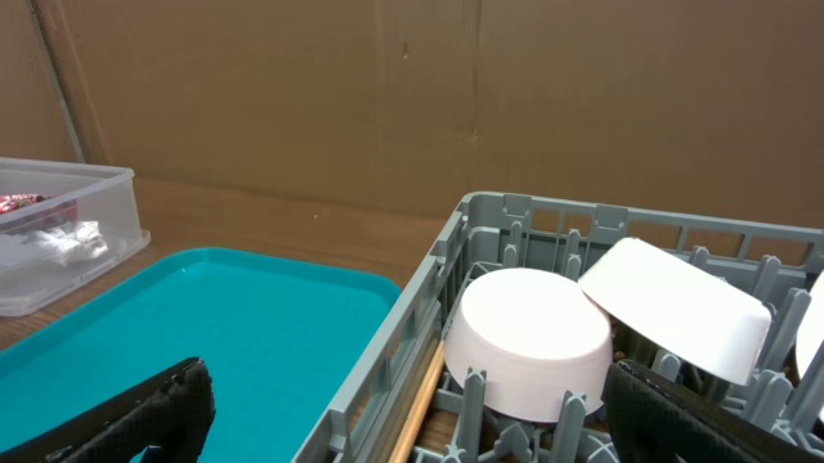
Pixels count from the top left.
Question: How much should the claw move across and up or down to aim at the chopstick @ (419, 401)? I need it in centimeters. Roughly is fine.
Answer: right 1 cm and down 15 cm

